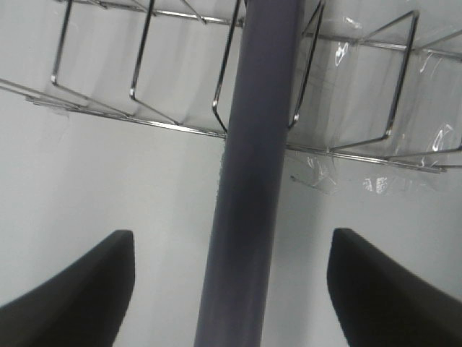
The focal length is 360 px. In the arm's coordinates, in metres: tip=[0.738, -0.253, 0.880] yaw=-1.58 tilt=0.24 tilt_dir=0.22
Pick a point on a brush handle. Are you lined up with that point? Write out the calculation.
Brush handle: at (253, 181)
Spot straight below the gripper: (235, 209)
Offset right in the picture ≈ 0.008 m
Offset up in the picture ≈ 0.014 m
Picture right, in the arm's axes = (cos(yaw), sin(yaw)) = (cos(-1.58), sin(-1.58)) = (-0.009, -1.000)
Picture up, in the arm's axes = (-sin(yaw), cos(yaw)) = (1.000, -0.009)
Move = offset right × picture right + offset up × picture up = 0.008 × (-0.009, -1.000) + 0.014 × (1.000, -0.009) = (0.014, -0.008) m
New position = tip + move = (0.738, -0.253) + (0.014, -0.008) = (0.752, -0.261) m
Length of the move = √(0.014² + (-0.008)²) = 0.016 m
Lined up (within 0.02 m)? 0.016 < 0.02, so yes
